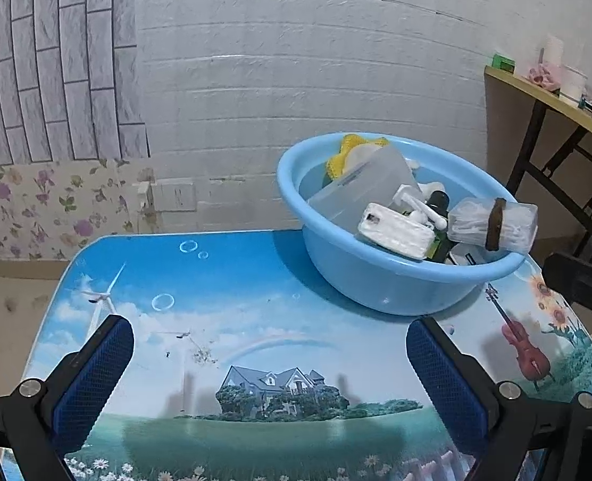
i need the depth for the surface at (23, 230)
a: 40.0 centimetres
b: 79.1 centimetres
c: 56.3 centimetres
d: 111.3 centimetres
b
Give an estimate of the distance between the surface at (23, 230) and the surface at (487, 227).
a: 118.0 centimetres
b: 60.7 centimetres
c: 16.0 centimetres
d: 31.2 centimetres
a
From the viewpoint of this shot, is the surface at (540, 119) under 150 centimetres away?
a: No
b: Yes
b
Could you tell me how far apart the surface at (476, 326) and the surface at (540, 119) really are?
a: 173.5 centimetres
b: 79.4 centimetres
b
Please give distance of the surface at (381, 213) from the surface at (275, 428).
a: 27.9 centimetres
b: 16.1 centimetres
c: 83.9 centimetres
d: 48.4 centimetres
b
the depth at the surface at (476, 326)?
a: 42.5 centimetres
b: 28.1 centimetres
b
From the camera's point of view, which is nearer: the surface at (381, 213) or the surface at (27, 108)?
a: the surface at (27, 108)
b: the surface at (381, 213)
b
Which is further into the scene, the surface at (275, 428) or the surface at (487, 227)?
a: the surface at (275, 428)
b: the surface at (487, 227)
b
